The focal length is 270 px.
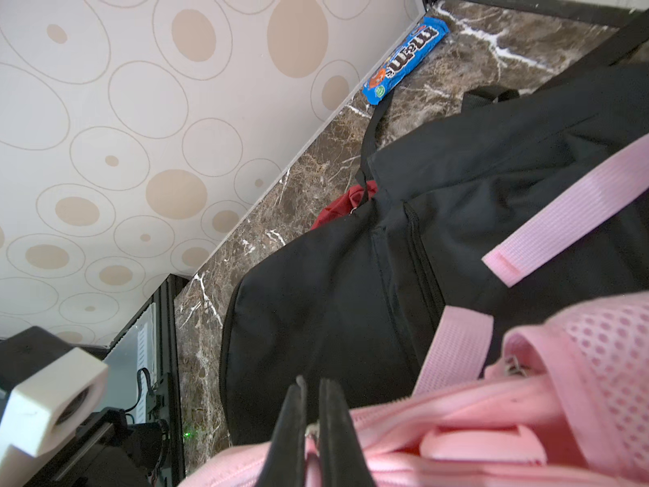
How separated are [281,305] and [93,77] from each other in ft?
1.29

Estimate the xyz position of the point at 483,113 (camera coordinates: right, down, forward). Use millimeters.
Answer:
(132, -101, 233)

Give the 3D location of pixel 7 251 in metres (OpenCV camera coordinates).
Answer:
(-0.542, 0.013, 0.442)

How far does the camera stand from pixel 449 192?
0.762 ft

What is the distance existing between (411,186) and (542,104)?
0.353 ft

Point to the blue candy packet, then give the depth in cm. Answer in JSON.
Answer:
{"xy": [405, 59], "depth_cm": 39.1}

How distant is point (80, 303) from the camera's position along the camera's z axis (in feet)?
1.86

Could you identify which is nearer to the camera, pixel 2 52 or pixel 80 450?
pixel 80 450

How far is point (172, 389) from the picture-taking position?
0.46 m

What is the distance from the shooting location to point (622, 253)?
172 millimetres

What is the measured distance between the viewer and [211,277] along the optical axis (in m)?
0.52

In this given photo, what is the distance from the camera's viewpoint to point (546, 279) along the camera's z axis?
18.9 cm

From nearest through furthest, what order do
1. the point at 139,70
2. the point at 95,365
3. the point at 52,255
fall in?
the point at 95,365, the point at 139,70, the point at 52,255

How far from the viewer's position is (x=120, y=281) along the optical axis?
1.893 ft

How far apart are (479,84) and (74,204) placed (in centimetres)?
63.0

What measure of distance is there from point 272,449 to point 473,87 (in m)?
0.40

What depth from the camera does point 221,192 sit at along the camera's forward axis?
1.786ft
